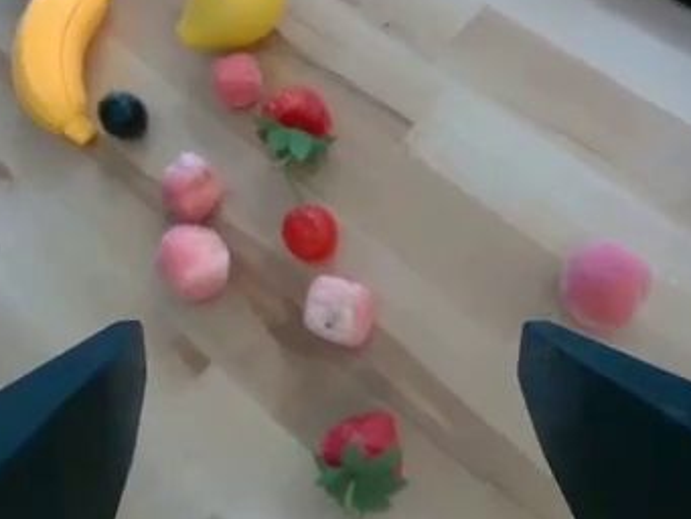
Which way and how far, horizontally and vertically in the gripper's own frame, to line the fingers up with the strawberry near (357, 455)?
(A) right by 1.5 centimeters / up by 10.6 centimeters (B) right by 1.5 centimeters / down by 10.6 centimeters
B
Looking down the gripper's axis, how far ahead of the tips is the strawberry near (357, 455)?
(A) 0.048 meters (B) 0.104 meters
B
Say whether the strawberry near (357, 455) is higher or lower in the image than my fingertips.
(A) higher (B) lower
B
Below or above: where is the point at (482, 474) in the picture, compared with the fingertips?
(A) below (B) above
A
